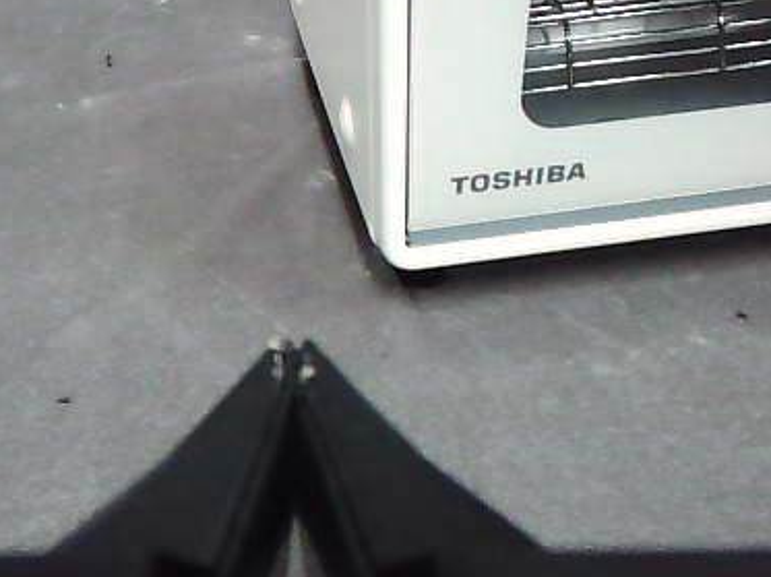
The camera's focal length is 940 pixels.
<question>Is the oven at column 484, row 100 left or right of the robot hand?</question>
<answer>right</answer>
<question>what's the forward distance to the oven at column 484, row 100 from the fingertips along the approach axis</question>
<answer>135 millimetres</answer>
